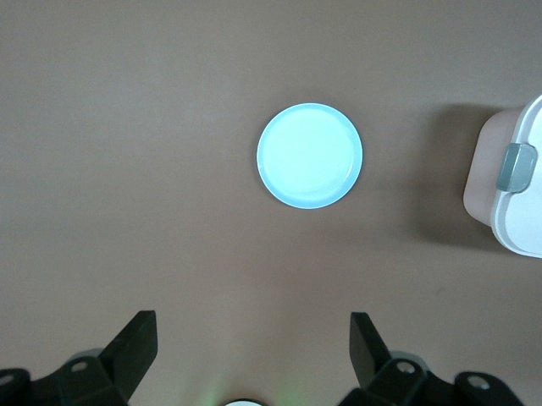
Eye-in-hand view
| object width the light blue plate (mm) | 185 |
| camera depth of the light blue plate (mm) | 592 |
